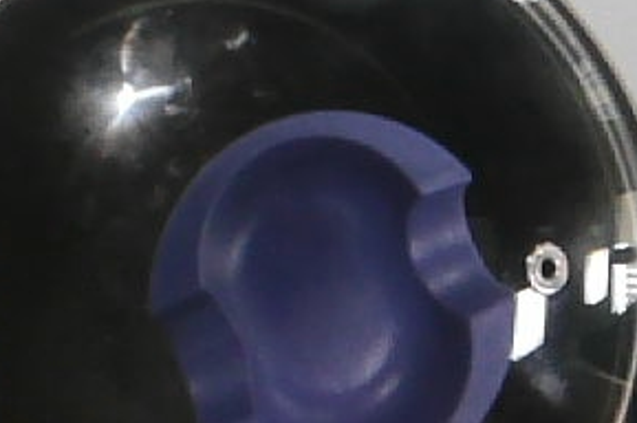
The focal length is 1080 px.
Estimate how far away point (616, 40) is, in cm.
33.7
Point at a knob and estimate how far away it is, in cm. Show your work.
Position in the image: (338, 311)
Edge pixels: (176, 362), (480, 256)
Size in the image = sqrt((480 - 176)**2 + (362 - 256)**2) = 322 px
Physical size ~ 5.3 cm
Distance = focal length * physical size / size in the image = 1080 * 5.3 / 322 = 17.8 cm
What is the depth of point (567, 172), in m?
0.236
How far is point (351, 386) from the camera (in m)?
0.176
